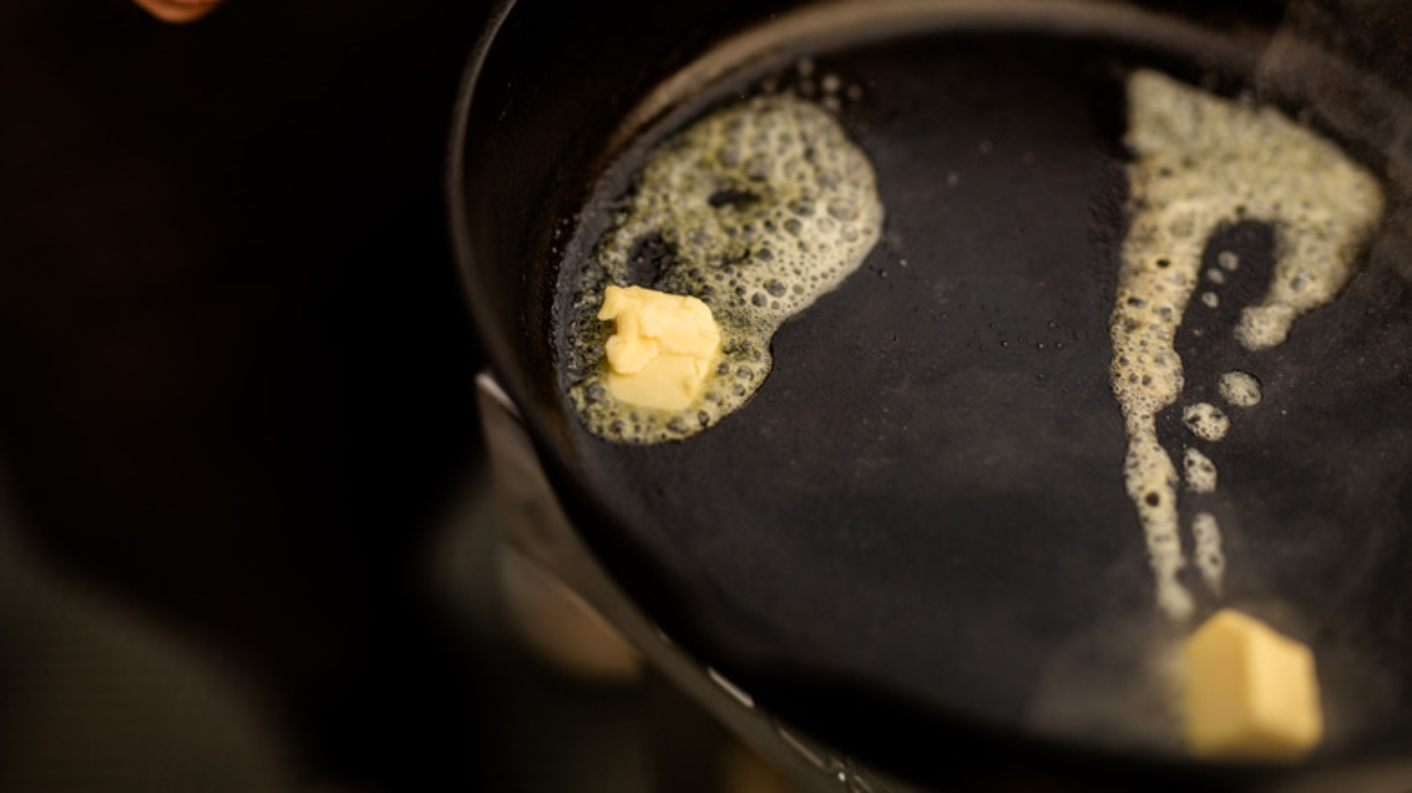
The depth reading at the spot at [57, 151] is 0.368 m.
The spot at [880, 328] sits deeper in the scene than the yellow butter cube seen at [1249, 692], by 0.050 m.
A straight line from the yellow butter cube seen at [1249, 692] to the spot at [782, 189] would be 0.132 m long.
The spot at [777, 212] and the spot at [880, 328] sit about 0.036 m from each other.
